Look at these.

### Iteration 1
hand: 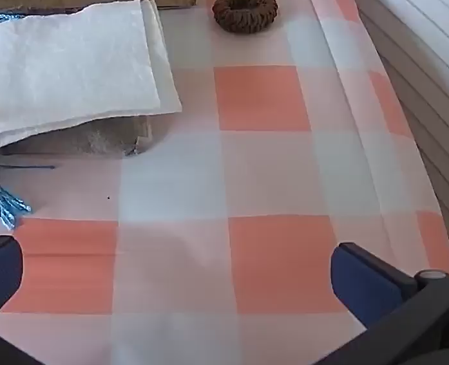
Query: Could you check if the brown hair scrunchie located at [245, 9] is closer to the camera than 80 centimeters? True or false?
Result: true
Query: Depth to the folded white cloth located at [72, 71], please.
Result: 24.7 centimeters
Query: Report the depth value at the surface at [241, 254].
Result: 23.9 centimeters
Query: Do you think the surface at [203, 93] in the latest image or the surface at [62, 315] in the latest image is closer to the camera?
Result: the surface at [62, 315] in the latest image

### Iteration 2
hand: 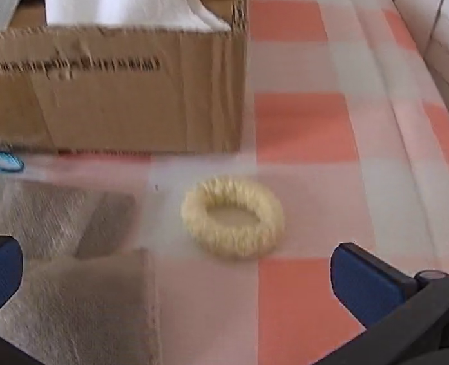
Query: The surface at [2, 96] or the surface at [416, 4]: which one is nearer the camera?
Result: the surface at [2, 96]
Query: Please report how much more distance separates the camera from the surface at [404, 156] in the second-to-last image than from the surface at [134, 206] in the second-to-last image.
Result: 3.9 centimeters

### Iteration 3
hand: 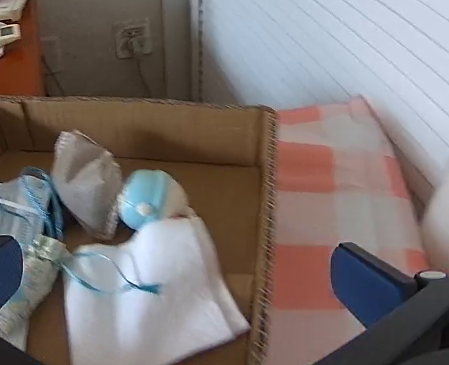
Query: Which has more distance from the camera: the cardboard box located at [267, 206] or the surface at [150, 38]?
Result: the surface at [150, 38]
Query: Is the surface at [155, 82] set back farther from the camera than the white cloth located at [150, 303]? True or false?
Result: true
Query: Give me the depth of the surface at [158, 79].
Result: 113.6 centimeters
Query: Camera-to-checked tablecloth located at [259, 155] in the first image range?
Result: 27.5 centimeters
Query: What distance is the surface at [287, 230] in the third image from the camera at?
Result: 37.8 centimeters
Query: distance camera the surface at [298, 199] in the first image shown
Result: 26.1 centimeters
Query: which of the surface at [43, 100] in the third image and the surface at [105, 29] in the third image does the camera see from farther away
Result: the surface at [105, 29] in the third image
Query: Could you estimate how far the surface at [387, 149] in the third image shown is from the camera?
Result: 44.9 centimeters
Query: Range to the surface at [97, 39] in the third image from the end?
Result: 25.8 centimeters
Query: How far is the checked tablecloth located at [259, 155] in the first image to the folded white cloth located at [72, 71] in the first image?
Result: 11.5 centimeters
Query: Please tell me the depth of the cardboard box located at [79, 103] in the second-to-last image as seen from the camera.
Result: 21.9 centimeters
